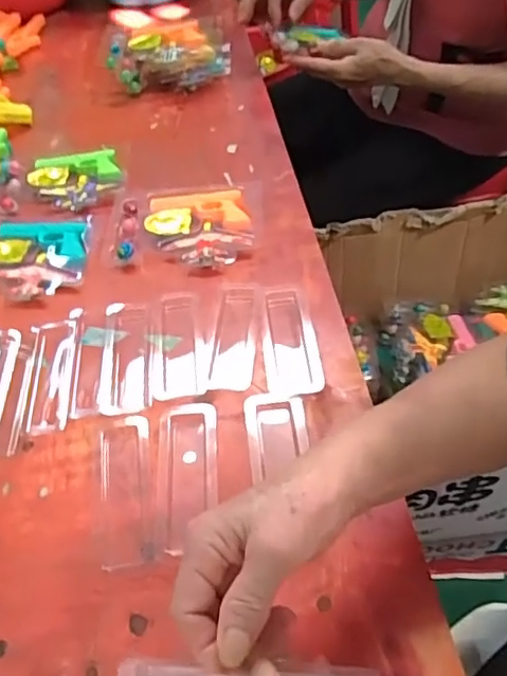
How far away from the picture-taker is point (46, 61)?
1097 millimetres

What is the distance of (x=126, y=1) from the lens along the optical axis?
1.29 m

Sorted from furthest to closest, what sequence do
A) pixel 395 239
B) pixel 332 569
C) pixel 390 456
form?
pixel 395 239
pixel 332 569
pixel 390 456

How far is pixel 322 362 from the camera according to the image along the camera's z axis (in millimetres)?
547

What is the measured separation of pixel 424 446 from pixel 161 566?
0.664ft

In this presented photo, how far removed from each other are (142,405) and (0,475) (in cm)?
13.0

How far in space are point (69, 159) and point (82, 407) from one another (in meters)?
0.42

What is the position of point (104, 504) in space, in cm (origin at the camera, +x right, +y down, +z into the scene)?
(-11.9, 13.3, 45.9)

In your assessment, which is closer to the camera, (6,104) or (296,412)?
(296,412)

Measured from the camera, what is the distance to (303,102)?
3.707ft

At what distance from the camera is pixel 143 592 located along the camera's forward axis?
0.41 metres

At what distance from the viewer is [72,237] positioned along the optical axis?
682 mm

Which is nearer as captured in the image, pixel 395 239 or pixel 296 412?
pixel 296 412

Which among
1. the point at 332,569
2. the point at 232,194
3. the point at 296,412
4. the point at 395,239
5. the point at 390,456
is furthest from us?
the point at 395,239

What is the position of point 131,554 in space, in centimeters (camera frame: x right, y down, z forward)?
(-9.0, 16.0, 42.4)

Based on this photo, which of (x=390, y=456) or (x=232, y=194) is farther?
(x=232, y=194)

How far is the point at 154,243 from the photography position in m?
0.67

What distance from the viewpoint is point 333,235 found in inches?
35.67

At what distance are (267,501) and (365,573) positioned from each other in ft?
0.48

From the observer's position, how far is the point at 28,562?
16.80 inches

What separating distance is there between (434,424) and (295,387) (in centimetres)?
17.2

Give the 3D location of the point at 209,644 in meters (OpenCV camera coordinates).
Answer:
(-0.023, 0.153, 0.286)

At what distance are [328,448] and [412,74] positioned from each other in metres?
0.73
